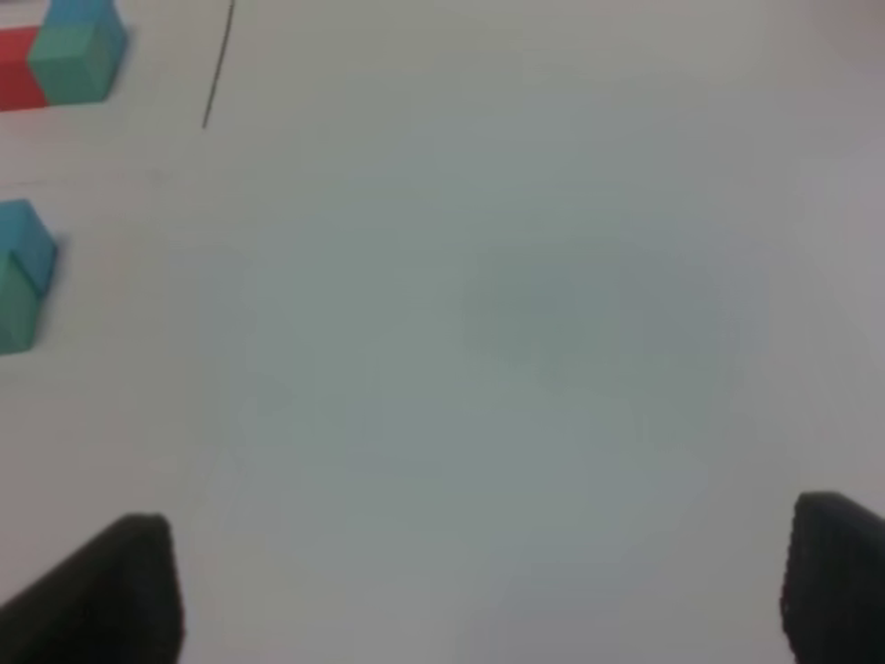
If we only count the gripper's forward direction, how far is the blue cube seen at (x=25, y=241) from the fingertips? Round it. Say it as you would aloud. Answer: Thirty-five centimetres
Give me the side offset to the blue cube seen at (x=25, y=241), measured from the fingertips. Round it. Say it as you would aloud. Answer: Left: twenty-two centimetres
